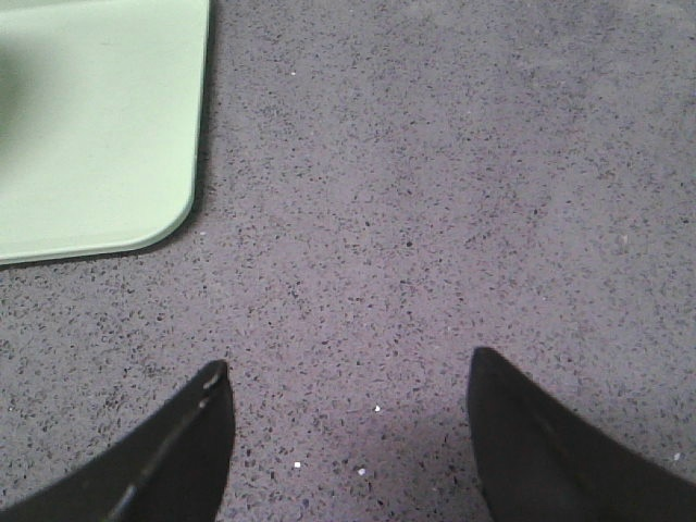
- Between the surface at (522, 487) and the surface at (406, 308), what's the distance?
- approx. 18.7 cm
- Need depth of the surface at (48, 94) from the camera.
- approx. 38.3 cm
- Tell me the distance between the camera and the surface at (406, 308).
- approx. 27.3 cm
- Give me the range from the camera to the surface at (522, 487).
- approx. 8.6 cm
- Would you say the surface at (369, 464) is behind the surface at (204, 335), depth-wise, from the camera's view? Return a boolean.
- false
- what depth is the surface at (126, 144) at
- approx. 34.9 cm
